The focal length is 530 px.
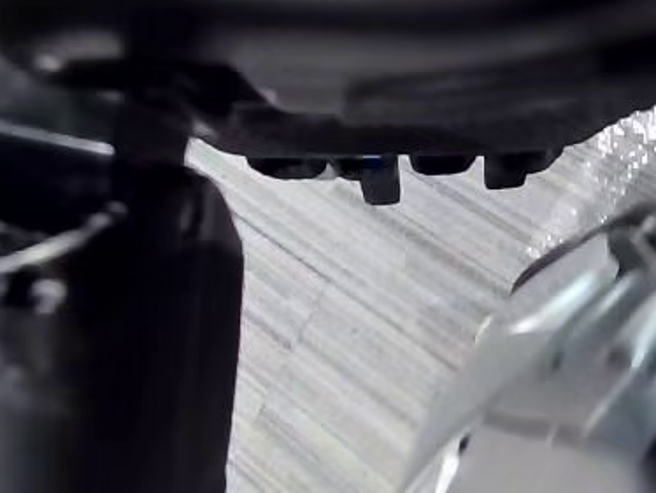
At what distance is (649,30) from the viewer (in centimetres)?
5.1

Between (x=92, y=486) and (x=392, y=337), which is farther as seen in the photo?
(x=392, y=337)

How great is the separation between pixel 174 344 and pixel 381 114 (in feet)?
0.127

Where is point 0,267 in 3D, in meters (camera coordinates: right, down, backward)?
(-0.030, 0.002, -0.050)

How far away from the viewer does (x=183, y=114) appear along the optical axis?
0.210 ft

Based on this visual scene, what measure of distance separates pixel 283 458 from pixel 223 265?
818 millimetres

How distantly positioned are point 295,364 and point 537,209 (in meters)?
0.414

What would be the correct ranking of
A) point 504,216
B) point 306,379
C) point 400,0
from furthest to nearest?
point 306,379
point 504,216
point 400,0

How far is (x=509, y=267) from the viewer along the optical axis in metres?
0.631

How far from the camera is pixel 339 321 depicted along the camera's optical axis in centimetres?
75.1

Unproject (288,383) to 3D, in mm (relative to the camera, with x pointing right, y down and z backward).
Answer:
(-60, 214, -802)

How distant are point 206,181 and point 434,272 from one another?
24.81 inches

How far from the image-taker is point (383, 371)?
72.3cm

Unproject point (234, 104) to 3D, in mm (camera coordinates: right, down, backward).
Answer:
(-11, -17, -64)

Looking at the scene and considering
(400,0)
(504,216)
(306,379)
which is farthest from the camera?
(306,379)

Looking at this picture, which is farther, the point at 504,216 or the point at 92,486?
the point at 504,216

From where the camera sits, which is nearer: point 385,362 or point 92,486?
point 92,486

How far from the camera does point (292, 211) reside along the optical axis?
2.536ft

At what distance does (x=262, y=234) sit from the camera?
0.801 meters

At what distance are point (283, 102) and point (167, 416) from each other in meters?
0.041

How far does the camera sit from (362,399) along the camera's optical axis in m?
0.742

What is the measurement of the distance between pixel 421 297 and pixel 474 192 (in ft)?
0.503

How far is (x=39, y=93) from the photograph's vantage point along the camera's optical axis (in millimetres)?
58
